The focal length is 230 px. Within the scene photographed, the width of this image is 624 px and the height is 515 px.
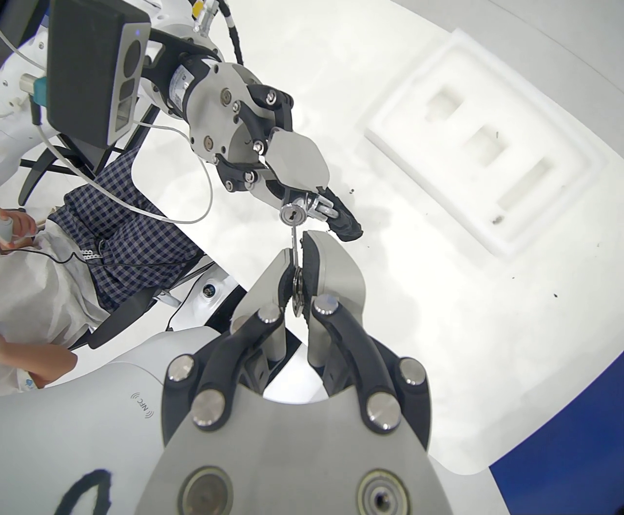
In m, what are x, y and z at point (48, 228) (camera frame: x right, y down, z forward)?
(-0.710, -0.052, 0.599)

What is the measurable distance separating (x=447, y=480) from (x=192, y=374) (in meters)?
1.526

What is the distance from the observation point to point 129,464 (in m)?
0.229

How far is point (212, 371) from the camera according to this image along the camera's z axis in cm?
6.6

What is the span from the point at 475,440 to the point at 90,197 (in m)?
1.044

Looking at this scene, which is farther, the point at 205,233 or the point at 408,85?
the point at 205,233

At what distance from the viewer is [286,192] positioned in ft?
0.554

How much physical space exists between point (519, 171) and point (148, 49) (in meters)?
0.479

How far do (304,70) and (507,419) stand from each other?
74.5 centimetres

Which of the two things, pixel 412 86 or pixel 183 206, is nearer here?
pixel 412 86

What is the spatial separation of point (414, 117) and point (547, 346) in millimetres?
445

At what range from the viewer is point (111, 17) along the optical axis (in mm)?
87

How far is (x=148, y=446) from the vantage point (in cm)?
25.4

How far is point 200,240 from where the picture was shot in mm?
516

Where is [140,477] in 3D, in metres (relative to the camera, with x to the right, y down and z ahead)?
(-0.177, 0.247, 0.225)

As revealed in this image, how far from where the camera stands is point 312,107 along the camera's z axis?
43.3 cm

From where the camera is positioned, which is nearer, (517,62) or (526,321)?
(526,321)

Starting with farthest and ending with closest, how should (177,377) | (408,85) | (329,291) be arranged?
(408,85) > (329,291) > (177,377)

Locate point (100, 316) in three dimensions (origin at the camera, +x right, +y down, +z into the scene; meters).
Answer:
(-0.576, 0.193, 0.629)

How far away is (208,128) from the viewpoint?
189mm

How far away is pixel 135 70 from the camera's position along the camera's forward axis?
0.389 feet

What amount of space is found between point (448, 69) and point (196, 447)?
1.657ft

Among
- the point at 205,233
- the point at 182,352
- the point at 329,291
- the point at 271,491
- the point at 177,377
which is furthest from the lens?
the point at 205,233
